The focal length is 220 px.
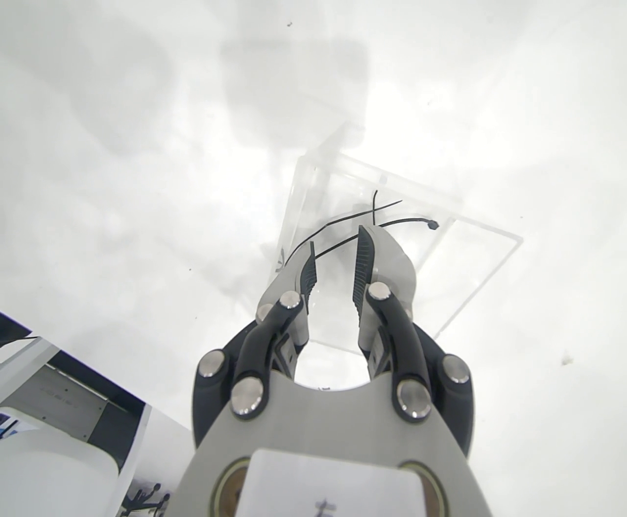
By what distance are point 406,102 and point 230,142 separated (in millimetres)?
92

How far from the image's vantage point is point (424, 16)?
0.296ft

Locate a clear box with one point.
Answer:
(455, 275)

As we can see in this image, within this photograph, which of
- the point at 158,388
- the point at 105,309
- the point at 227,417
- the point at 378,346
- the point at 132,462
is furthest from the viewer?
the point at 132,462

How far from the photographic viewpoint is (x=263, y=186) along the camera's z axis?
0.127 m

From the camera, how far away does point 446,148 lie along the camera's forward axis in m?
0.112

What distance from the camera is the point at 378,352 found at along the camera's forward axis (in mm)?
77

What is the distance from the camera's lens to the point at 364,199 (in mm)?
127

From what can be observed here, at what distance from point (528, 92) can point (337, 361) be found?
8.62 inches

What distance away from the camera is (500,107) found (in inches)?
4.07

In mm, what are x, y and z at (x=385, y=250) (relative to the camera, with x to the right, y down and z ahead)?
(24, 4, 101)

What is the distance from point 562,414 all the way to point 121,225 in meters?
0.415

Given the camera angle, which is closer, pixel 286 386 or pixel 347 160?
pixel 286 386

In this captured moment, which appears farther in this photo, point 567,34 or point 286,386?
point 567,34

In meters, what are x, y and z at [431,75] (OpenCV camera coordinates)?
(0.045, -0.076, 0.099)

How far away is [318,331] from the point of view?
179mm

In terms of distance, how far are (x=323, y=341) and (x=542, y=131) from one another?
0.636 ft

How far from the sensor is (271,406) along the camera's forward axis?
58mm
